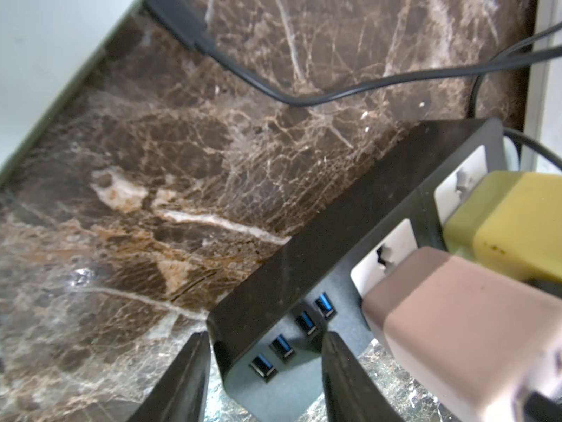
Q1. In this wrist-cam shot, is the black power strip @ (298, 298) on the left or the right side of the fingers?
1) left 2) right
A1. 2

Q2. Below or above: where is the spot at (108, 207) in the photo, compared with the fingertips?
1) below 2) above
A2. 2

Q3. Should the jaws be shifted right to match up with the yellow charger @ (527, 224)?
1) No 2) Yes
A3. 2

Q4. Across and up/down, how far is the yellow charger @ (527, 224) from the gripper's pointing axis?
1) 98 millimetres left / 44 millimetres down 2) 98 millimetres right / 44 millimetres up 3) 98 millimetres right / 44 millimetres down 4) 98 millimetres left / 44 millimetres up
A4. 2

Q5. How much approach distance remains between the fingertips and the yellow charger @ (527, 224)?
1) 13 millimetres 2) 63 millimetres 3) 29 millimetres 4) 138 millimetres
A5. 1

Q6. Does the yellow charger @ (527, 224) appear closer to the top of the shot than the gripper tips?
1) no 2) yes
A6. 2

